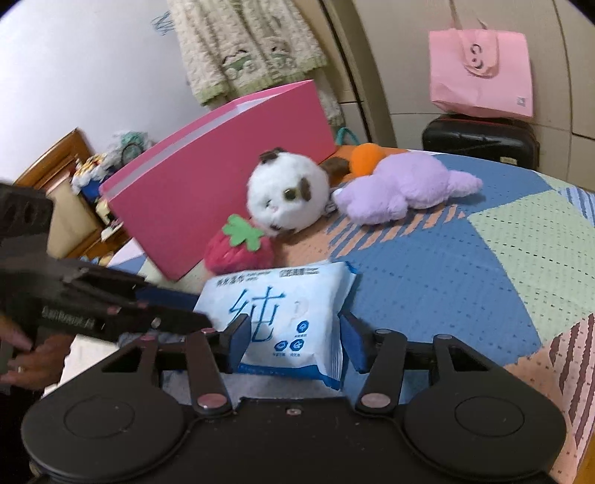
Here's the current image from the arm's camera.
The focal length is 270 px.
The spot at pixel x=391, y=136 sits 43.1 inches from the camera.
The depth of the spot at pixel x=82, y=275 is 6.6 inches.
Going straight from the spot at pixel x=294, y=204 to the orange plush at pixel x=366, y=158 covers 4.0 inches.
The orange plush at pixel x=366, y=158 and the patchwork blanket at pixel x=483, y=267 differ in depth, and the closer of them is the patchwork blanket.
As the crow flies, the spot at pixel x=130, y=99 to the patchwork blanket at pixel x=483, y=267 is 65.4 inches.
